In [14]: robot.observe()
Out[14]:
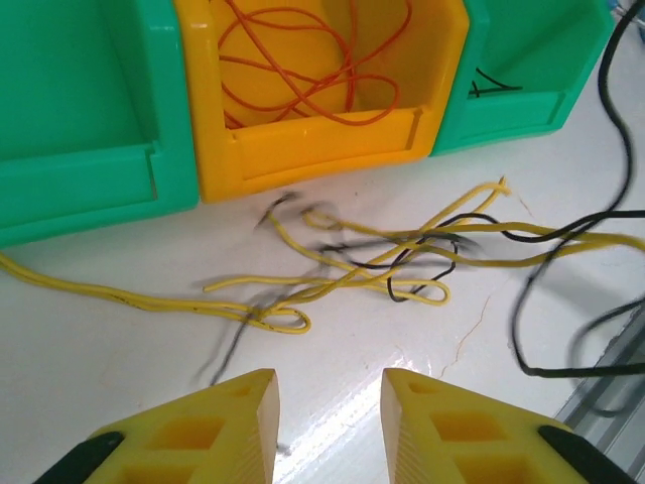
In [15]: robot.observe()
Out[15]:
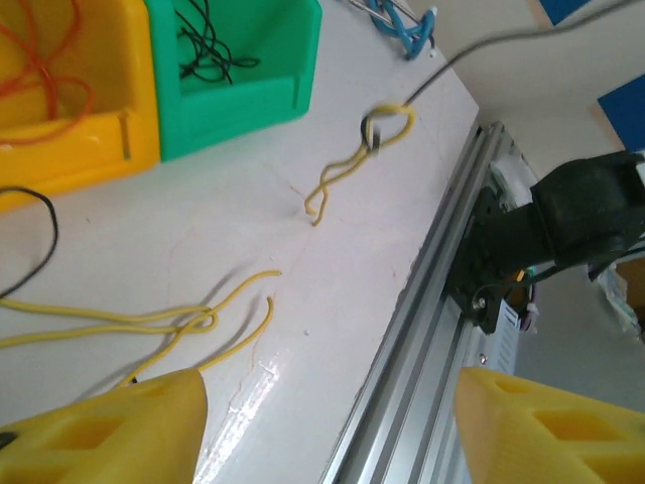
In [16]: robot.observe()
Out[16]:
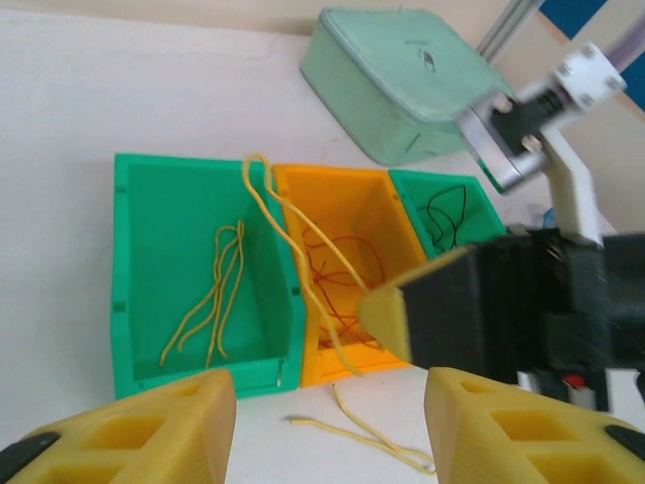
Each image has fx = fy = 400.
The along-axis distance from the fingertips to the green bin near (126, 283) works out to 13.6 centimeters.
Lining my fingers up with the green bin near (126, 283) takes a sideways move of 12.3 centimeters left.
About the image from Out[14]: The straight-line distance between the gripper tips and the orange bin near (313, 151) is 10.5 centimeters.
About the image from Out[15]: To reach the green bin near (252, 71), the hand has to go left.
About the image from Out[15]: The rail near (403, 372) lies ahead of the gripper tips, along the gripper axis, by 15.1 centimeters.
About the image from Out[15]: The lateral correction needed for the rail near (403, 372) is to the right.
